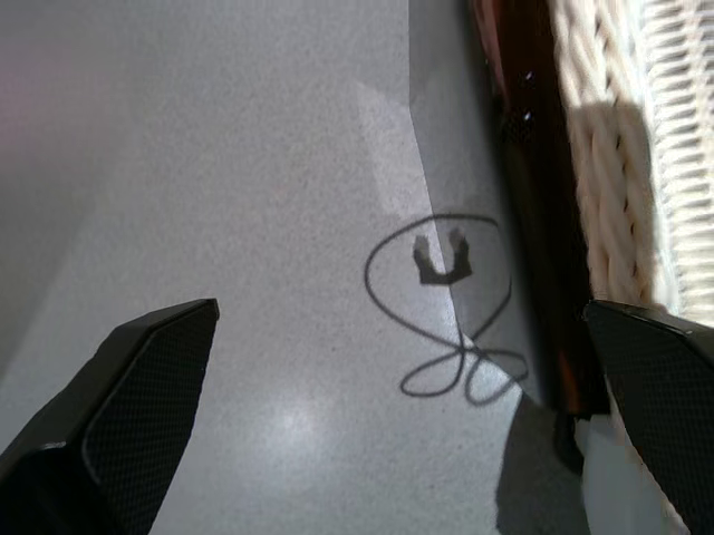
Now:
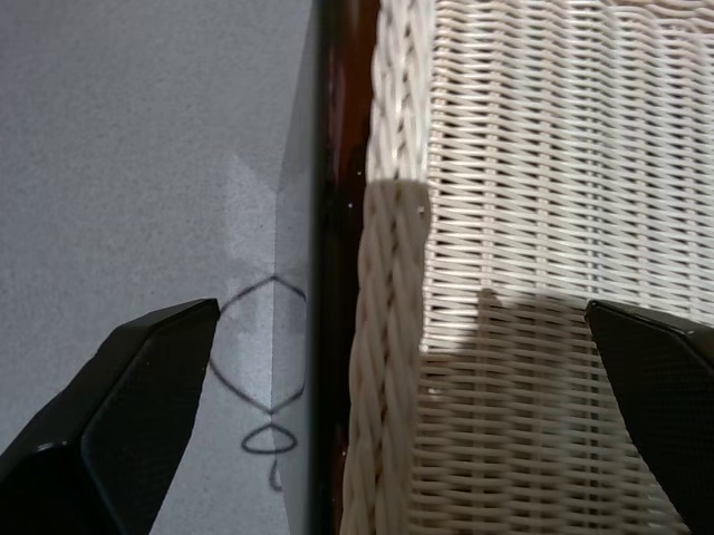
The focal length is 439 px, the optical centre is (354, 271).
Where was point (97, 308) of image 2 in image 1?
[281, 257]
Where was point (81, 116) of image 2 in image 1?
[225, 97]
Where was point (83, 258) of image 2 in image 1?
[259, 218]
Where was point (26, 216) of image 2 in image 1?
[209, 196]
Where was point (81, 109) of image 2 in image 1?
[223, 91]
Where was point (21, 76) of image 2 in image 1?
[174, 82]
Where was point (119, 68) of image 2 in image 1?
[242, 42]
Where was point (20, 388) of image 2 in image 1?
[243, 335]
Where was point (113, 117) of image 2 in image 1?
[249, 88]
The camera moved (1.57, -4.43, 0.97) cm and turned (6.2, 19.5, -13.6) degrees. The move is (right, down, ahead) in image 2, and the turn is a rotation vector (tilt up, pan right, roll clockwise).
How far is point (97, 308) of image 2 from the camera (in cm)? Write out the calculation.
In image 1: (281, 257)
Lens distortion: small
With the camera's turn undone = (281, 257) rotated by (-6.2, -19.5, 13.6) degrees = (113, 268)
Shift in y = 268 − 308 = -40 px
Pixels from centre = 268 − 271 = -3 px
Depth = (focal length × move down − pixels from centre × move ahead) / shift = (439 × (-4.43) − (-3) × 0.97) / (-40) = (-1944.77 − (-2.91)) / (-40) = -1941.86 / (-40) = 48.5 cm
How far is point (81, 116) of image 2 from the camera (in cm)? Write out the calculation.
In image 1: (225, 97)
Lens distortion: small
With the camera's turn undone = (225, 97) rotated by (-6.2, -19.5, 13.6) degrees = (97, 81)
Shift in y = 81 − 116 = -35 px
Pixels from centre = 81 − 271 = -190 px
Depth = (focal length × move down − pixels from centre × move ahead) / shift = (439 × (-4.43) − (-190) × 0.97) / (-35) = (-1944.77 − (-184.3)) / (-35) = -1760.47 / (-35) = 50.3 cm
